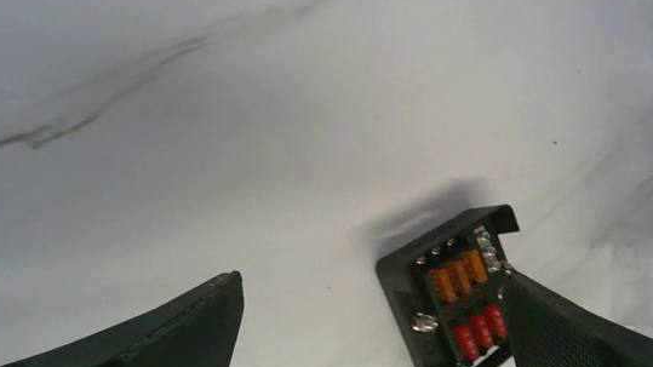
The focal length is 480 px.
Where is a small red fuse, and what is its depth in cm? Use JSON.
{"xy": [491, 313], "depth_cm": 28.2}
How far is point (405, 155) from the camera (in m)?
0.29
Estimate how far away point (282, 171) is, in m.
0.25
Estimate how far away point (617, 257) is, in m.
0.39
